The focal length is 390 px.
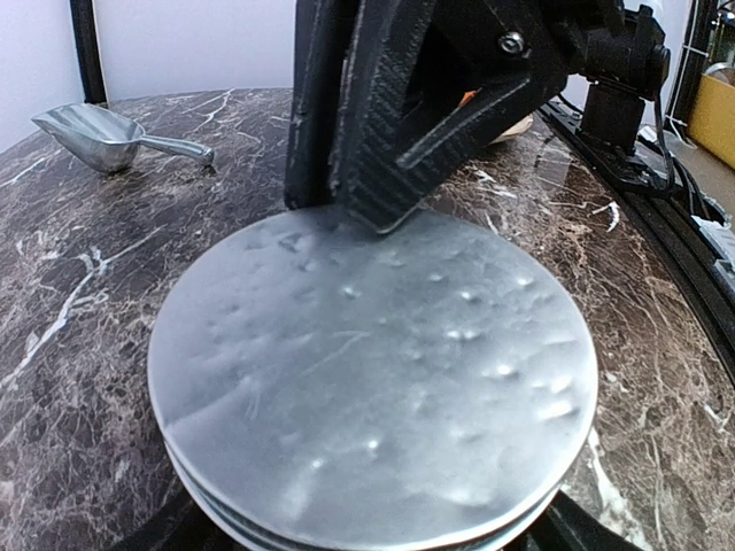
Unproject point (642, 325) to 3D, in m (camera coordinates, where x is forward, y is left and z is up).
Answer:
(0.158, -0.140, -0.024)

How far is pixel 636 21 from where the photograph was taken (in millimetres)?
229

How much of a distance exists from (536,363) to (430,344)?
0.061 ft

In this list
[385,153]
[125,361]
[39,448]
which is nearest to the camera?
[385,153]

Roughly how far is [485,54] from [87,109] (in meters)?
0.333

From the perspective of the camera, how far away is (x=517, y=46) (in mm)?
84

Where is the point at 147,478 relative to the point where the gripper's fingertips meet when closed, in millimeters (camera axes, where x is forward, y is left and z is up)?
(10, 70, -10)

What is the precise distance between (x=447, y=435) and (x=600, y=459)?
10.2 cm

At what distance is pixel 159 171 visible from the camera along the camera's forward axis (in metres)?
0.275

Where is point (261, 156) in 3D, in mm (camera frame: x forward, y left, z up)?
(292, 75, 94)

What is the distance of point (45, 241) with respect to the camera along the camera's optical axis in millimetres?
202

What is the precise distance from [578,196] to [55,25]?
772mm

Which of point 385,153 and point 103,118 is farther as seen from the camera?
point 103,118

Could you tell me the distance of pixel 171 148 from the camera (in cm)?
26.8

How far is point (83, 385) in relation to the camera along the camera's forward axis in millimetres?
126

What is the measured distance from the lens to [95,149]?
24.7cm

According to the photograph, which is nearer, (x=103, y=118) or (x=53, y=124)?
(x=53, y=124)

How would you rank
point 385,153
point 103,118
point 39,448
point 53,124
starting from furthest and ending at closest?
point 103,118 → point 53,124 → point 39,448 → point 385,153

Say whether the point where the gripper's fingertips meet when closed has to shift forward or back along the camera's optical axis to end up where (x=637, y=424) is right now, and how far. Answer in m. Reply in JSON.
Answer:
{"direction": "forward", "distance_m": 0.026}

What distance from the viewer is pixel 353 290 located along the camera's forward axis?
0.240 ft

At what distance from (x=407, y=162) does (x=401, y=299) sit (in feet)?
0.105

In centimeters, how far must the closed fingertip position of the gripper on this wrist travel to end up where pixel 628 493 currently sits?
9.2

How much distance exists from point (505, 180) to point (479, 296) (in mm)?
229

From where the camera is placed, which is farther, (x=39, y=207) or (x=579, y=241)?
(x=39, y=207)

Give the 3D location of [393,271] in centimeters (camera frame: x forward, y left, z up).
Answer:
(7.8, -0.7, 0.1)

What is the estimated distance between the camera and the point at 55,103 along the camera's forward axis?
478mm

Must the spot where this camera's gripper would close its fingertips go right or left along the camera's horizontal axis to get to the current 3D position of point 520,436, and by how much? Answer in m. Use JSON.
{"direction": "right", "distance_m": 0.021}
